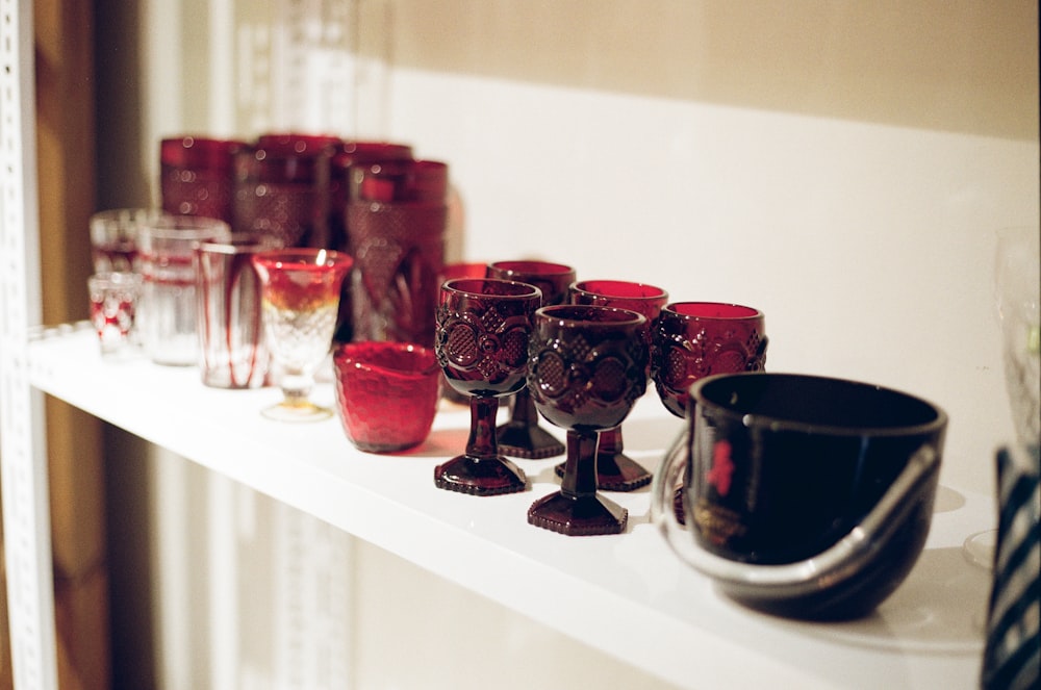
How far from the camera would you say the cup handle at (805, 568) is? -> 646 mm
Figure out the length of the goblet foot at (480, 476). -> 50 mm
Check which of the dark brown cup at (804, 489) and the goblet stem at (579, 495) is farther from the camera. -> The goblet stem
